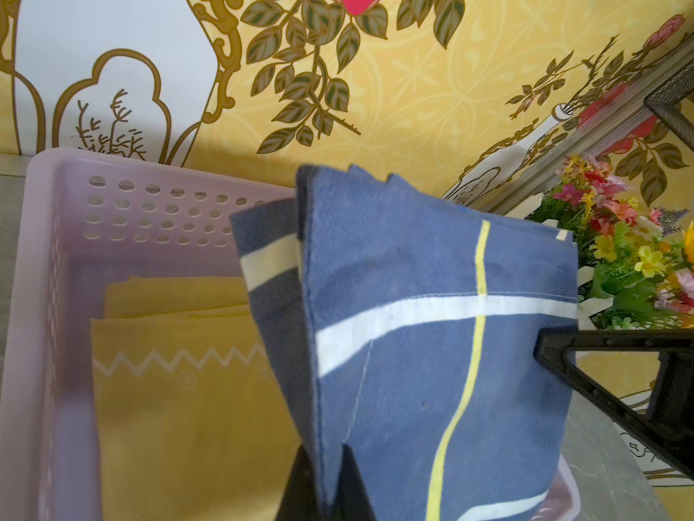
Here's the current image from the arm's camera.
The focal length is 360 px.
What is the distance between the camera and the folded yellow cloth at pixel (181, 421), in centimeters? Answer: approx. 19.2 cm
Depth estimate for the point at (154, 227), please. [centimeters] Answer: approx. 23.6 cm
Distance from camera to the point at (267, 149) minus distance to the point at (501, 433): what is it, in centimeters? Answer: approx. 17.0 cm
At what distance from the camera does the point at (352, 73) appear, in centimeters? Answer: approx. 33.6 cm
